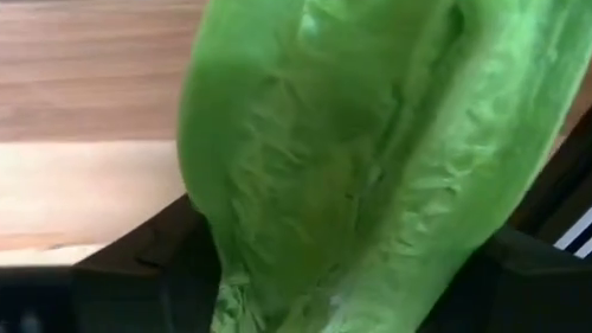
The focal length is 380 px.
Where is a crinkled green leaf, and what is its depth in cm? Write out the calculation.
Pixel: (361, 108)
Opposite edges: (179, 119), (564, 119)
Size in the image = 564 - 179 = 385 px
True size ≈ 6.8 cm
Depth = focal length × true size / size in the image = 380 × 6.8 / 385 = 6.7 cm
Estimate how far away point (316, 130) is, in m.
0.070
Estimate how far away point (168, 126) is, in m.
0.111
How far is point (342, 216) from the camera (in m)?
0.071
